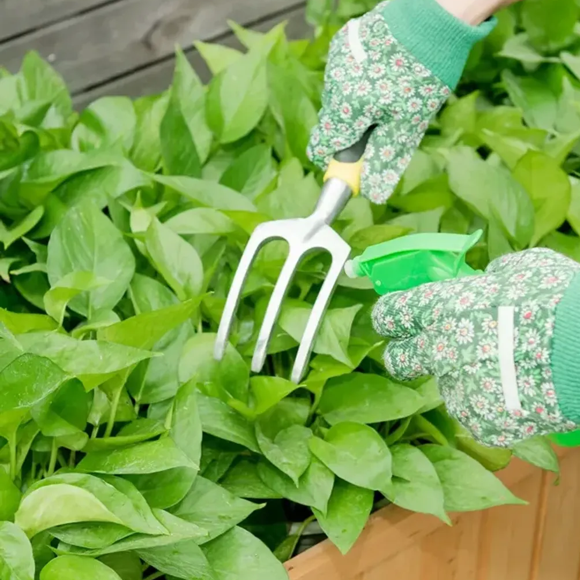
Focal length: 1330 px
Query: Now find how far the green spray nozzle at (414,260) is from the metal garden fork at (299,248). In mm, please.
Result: 90
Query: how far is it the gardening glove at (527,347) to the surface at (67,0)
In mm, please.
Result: 689
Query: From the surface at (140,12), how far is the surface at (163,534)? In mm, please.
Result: 693
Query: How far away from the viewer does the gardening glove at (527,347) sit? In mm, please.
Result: 769
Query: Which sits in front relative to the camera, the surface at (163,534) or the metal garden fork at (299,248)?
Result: surface at (163,534)
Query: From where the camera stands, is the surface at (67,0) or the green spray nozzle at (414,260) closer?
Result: green spray nozzle at (414,260)
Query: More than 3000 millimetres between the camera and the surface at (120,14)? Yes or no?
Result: No
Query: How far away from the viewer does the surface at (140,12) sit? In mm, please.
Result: 1318
